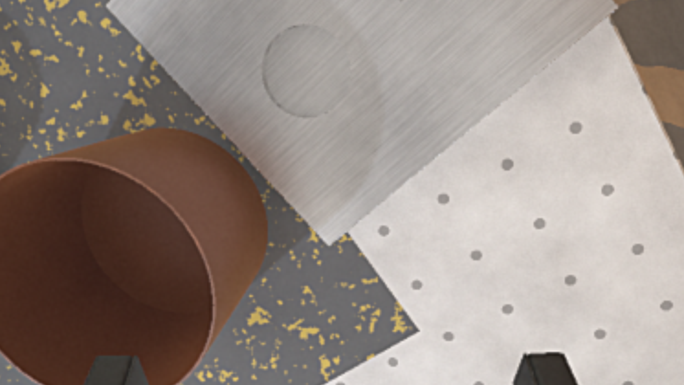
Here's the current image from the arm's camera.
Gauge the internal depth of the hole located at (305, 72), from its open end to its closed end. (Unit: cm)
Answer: 0.8 centimeters
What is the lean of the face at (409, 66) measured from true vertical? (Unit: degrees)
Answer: 90 deg
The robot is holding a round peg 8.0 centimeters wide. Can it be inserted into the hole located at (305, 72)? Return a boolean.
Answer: false
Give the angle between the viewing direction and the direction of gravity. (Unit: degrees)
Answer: 16 deg
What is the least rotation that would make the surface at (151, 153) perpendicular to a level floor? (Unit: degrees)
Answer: 1 deg
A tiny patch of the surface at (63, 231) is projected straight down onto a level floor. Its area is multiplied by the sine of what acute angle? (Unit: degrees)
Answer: 1 deg
